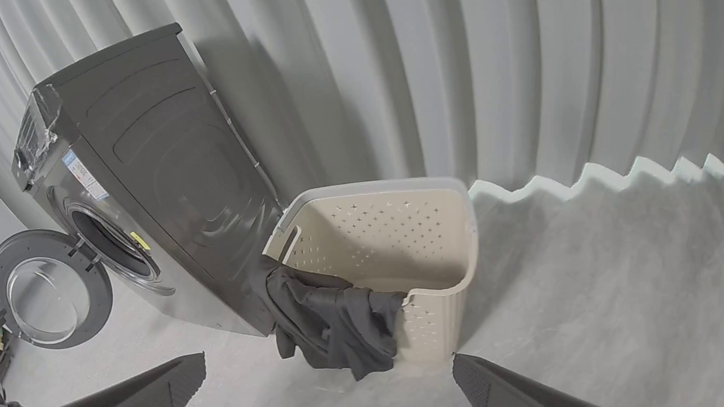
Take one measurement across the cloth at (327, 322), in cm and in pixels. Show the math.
Physical size ~ 23.9 cm
Opposite edges: (267, 306), (394, 340)
Apparent size = sqrt((394 - 267)**2 + (340 - 306)**2) = 131 px
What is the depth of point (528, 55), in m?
0.512
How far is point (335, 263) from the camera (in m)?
0.755
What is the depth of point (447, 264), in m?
0.630
